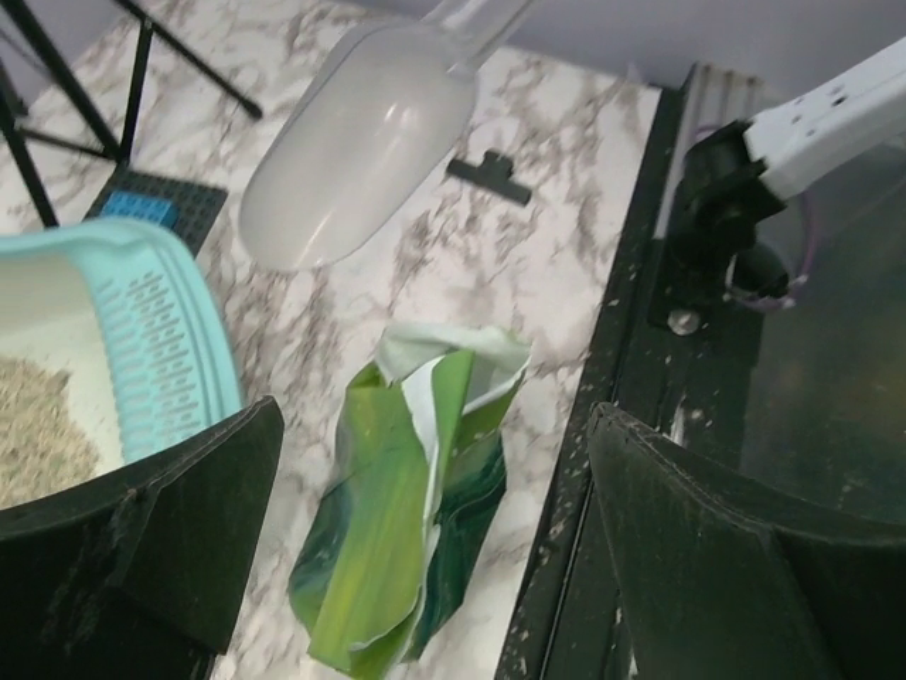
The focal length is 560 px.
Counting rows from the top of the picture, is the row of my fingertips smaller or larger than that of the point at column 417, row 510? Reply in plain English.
The row number is smaller for the fingertips.

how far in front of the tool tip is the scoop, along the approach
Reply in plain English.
About 12.6 cm along the axis.

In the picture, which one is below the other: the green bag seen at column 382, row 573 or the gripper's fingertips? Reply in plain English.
In the picture, the green bag seen at column 382, row 573 is below the gripper's fingertips.

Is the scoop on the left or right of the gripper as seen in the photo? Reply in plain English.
Left, judging by the image.

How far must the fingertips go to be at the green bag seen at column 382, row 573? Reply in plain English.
6.7 cm away.

